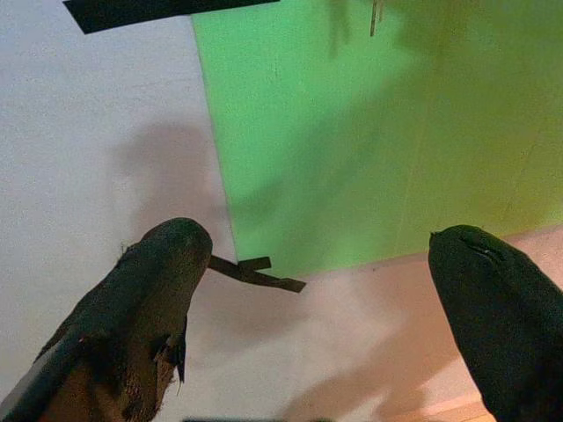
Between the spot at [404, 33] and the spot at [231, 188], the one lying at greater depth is the spot at [231, 188].
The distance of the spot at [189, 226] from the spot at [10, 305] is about 31.4 cm.
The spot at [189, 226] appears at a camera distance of 9.3 cm.
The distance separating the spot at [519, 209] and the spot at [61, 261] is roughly 43.9 cm.
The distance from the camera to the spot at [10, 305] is 30.9 cm.
